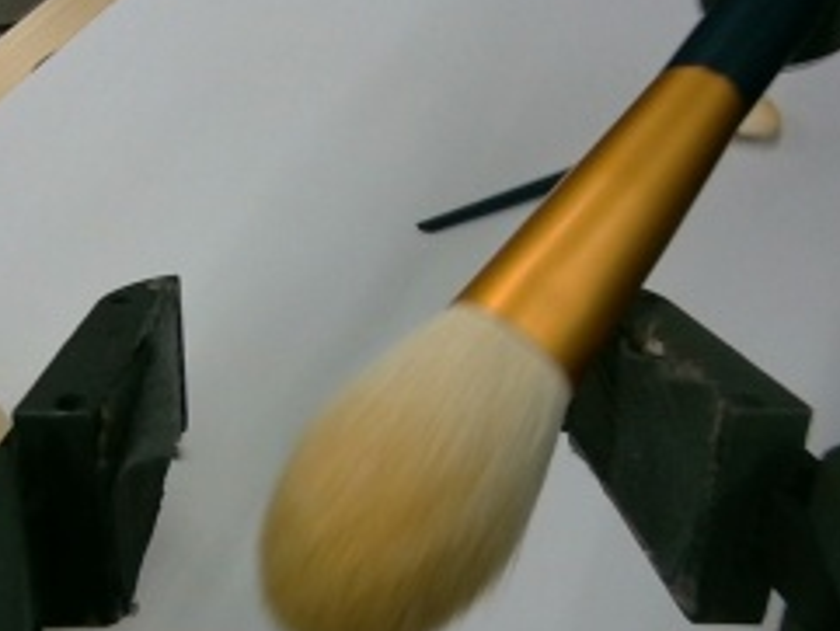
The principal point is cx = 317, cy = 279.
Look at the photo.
Along the camera axes (x right, y up, z backward), how far is the pale bristle tuft from the camera in each direction? Give signed values in mm. (10, -20, -75)
Express the location of the gold ferrule relative to the camera as a 3D vector in mm, with the axes being x right, y up, z backward. (28, 0, -86)
